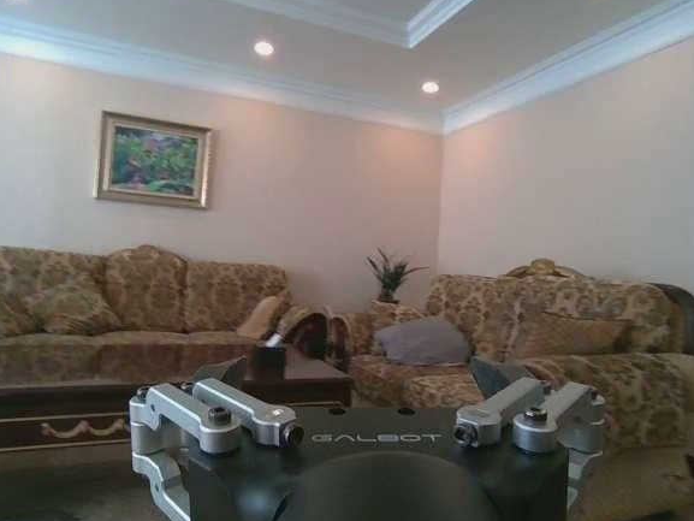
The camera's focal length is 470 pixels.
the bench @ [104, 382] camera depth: 1.56 m.
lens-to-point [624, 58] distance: 2.90 m.
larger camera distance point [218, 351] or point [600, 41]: Point [600, 41].
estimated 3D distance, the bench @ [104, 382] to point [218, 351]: 0.74 m.
